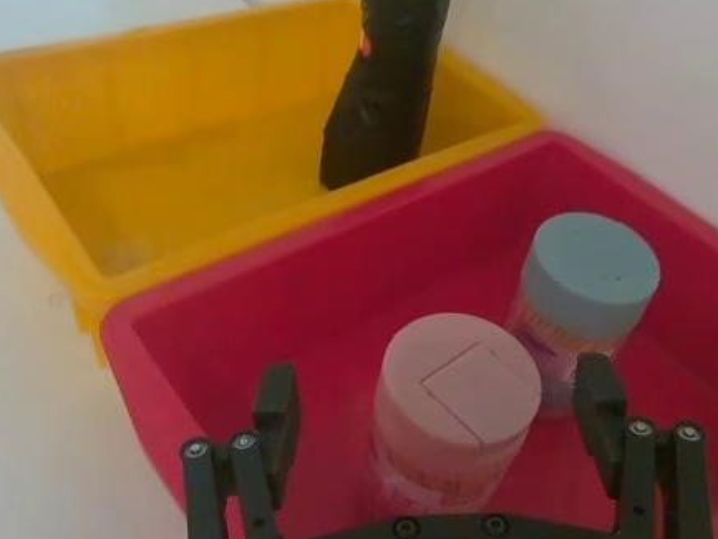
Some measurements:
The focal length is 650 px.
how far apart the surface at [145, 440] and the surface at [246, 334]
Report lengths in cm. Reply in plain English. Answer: Straight-line distance, the surface at [145, 440] to the surface at [246, 334]: 7.3 cm.
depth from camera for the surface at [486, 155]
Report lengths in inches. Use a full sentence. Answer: In this image, the depth of the surface at [486, 155] is roughly 11.9 in.
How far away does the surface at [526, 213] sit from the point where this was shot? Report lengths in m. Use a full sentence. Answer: The estimated depth of the surface at [526, 213] from the camera is 0.338 m.
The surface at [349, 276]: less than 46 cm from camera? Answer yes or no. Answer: yes
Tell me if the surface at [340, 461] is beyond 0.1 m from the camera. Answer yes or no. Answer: yes
